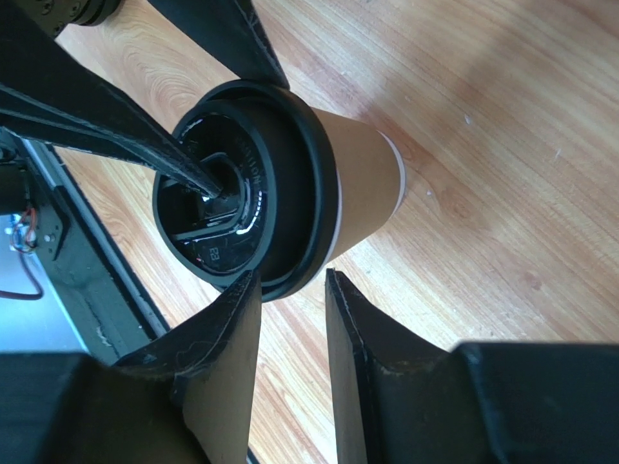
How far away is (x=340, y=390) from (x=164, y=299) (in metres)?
0.321

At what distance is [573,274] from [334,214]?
118 mm

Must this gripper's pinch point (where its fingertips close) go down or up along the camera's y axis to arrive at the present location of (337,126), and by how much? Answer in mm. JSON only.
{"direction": "up", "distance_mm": 57}

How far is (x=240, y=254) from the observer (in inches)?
6.07

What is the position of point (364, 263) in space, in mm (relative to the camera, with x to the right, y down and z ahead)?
(32, 19, 249)

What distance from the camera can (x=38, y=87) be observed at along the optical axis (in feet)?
0.318

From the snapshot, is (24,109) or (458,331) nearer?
(24,109)

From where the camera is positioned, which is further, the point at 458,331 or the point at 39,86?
the point at 458,331

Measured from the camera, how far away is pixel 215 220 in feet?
0.524

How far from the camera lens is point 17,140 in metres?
0.511

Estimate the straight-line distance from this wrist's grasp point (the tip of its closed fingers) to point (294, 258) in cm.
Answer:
0.7

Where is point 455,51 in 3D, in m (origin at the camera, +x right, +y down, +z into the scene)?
(0.070, -0.086, 0.200)

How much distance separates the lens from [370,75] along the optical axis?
0.745 feet

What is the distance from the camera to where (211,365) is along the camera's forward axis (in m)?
0.065

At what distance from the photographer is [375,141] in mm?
197

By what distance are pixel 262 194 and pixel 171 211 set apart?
0.158 feet

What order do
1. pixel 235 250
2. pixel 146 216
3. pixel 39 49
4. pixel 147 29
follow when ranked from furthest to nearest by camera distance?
1. pixel 146 216
2. pixel 147 29
3. pixel 235 250
4. pixel 39 49

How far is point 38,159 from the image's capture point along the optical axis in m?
0.486

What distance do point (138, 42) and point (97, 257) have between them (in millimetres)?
229

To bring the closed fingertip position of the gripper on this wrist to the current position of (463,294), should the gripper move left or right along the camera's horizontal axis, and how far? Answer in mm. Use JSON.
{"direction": "right", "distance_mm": 86}

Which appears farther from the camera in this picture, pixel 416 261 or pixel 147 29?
pixel 147 29

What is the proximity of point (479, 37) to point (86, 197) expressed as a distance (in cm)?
40.5

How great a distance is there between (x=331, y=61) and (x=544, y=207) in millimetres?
137

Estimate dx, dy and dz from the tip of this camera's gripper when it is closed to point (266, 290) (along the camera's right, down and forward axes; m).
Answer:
(-0.010, 0.006, 0.006)

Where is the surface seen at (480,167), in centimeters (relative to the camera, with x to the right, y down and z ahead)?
(8.2, -3.1, 20.2)

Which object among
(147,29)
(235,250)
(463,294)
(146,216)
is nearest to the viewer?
(235,250)

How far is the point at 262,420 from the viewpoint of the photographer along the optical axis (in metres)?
0.326
